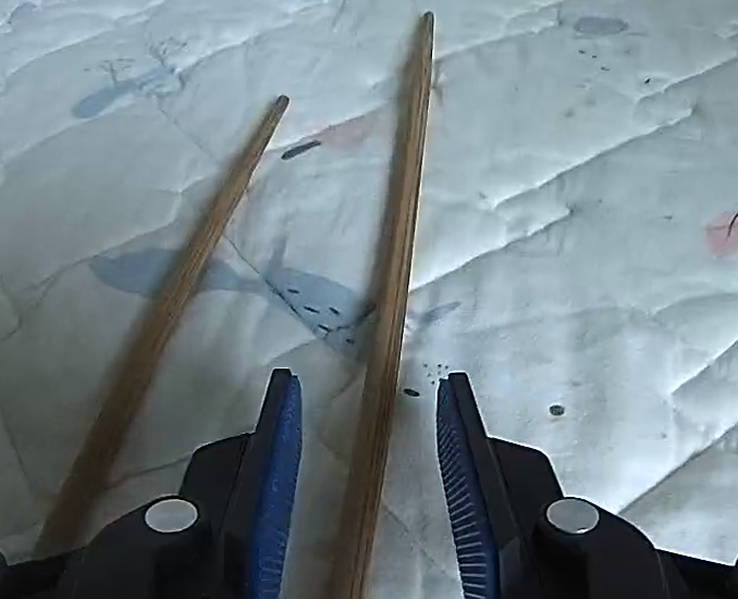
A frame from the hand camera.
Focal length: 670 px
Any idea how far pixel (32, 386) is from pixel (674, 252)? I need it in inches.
6.9 in
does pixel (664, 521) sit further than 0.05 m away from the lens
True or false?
True
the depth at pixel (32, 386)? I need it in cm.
15.8 cm
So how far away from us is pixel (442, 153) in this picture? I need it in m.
0.203 m
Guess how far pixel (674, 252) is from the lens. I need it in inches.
6.7 in
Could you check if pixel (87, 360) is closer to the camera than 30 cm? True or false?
True
